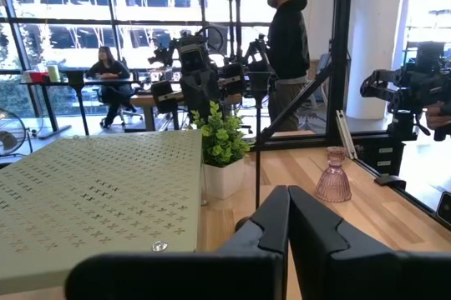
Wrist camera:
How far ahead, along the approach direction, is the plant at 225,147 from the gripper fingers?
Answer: Roughly 34.5 centimeters
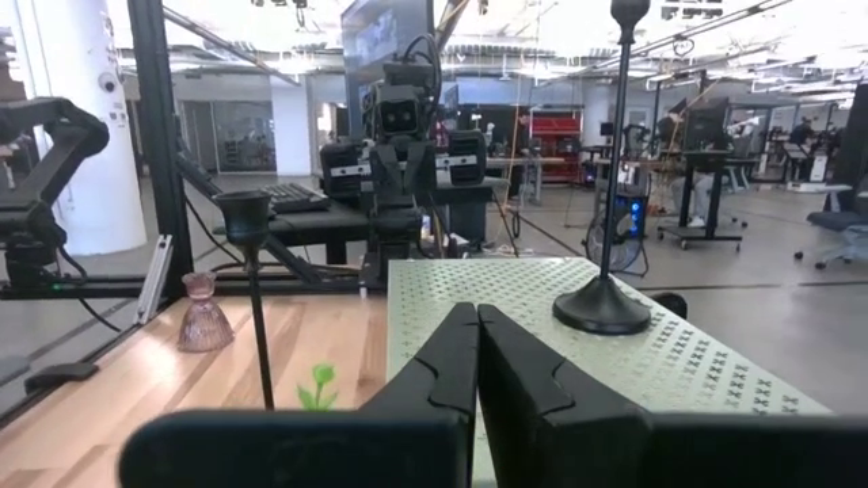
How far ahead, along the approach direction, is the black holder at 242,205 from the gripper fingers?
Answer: Roughly 14.0 centimeters
